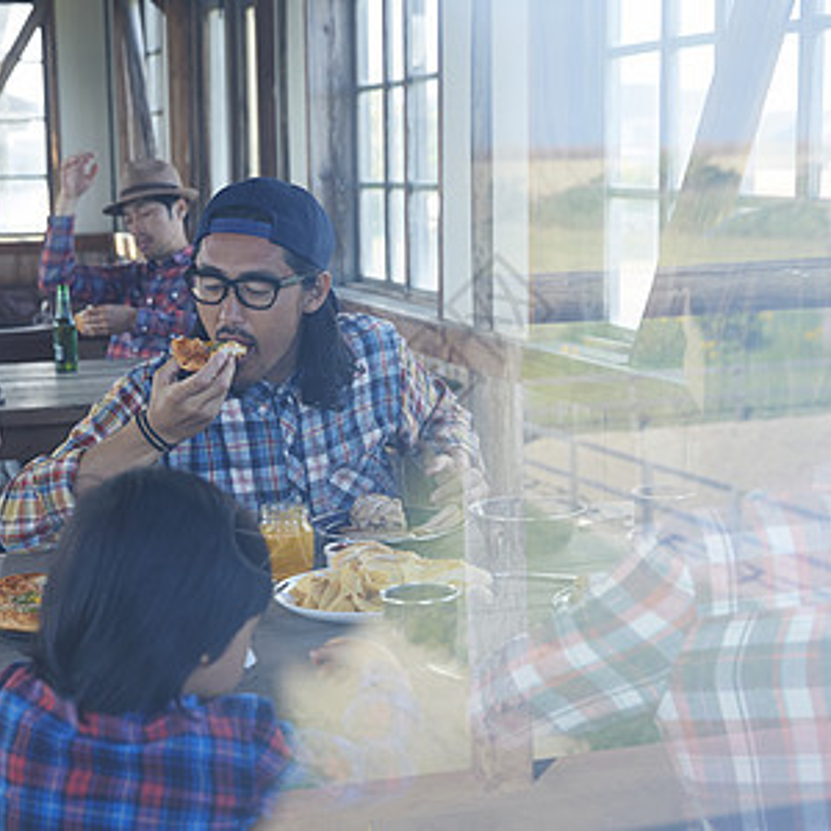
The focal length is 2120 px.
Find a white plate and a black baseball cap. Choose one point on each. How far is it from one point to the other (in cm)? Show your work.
White plate: at (317, 613), depth ≈ 270.7 cm
Black baseball cap: at (281, 217), depth ≈ 318.6 cm
Offset in the image plane ≈ 55.5 cm
Depth offset = 318.6 − 270.7 = 47.9 cm
Distance = √(offset in the image plane² + depth offset²) = √(55.5² + 47.9²) = 73.3 cm
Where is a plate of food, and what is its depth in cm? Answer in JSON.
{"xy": [364, 583], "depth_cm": 273.7}
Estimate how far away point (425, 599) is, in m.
2.56
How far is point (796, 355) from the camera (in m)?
2.06
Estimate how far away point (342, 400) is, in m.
3.36
